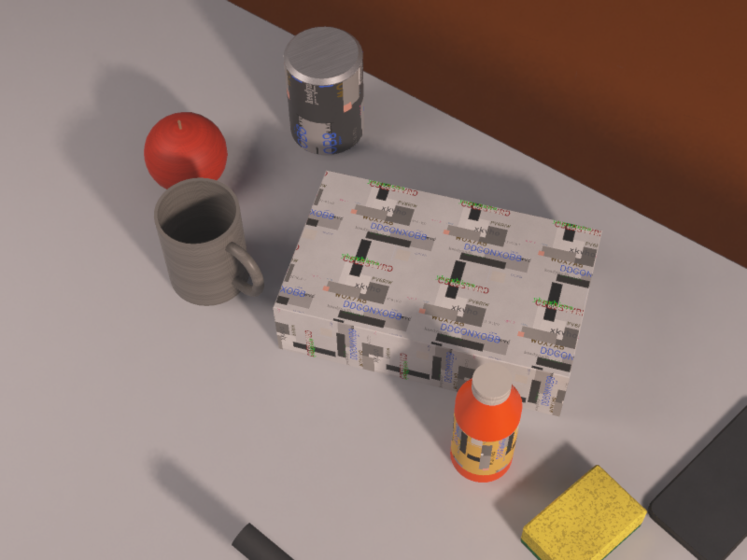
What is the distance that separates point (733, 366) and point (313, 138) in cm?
44.6

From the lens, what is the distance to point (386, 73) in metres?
2.42

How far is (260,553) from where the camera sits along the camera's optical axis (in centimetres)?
92.2

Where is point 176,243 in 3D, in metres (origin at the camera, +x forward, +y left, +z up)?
(1.050, 0.167, 0.031)

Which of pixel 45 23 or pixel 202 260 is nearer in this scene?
pixel 202 260

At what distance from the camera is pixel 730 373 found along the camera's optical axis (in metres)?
1.08

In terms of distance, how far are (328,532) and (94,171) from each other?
0.44 m

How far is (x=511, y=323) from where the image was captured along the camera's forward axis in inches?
40.61

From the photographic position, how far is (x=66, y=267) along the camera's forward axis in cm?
115.1

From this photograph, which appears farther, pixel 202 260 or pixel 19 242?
pixel 19 242

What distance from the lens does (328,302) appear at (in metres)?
1.04

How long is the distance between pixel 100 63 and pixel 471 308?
1.683 ft

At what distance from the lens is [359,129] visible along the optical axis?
47.73 inches

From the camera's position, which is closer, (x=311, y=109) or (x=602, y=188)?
(x=311, y=109)

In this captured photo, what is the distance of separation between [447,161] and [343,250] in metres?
0.20

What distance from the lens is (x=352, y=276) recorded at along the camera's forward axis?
1.06 meters

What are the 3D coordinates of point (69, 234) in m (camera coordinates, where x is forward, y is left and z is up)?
(1.172, 0.289, 0.043)
